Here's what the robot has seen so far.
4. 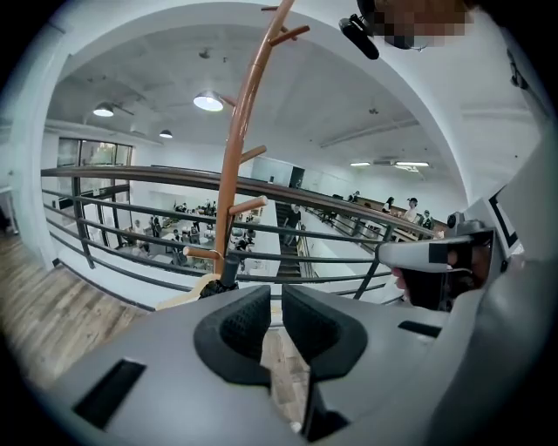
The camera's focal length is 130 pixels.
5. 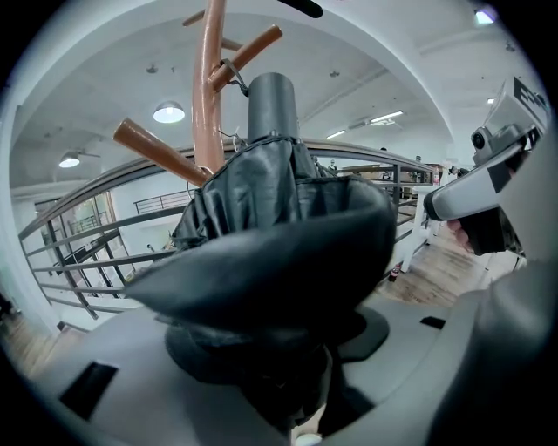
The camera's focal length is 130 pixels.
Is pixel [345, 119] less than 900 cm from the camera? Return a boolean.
True
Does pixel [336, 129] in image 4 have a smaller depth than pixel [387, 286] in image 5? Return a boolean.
False
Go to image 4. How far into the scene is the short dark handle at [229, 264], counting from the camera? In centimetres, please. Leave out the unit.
28
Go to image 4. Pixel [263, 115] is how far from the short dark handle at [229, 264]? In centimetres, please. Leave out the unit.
574
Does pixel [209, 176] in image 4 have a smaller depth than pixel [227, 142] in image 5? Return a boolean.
False
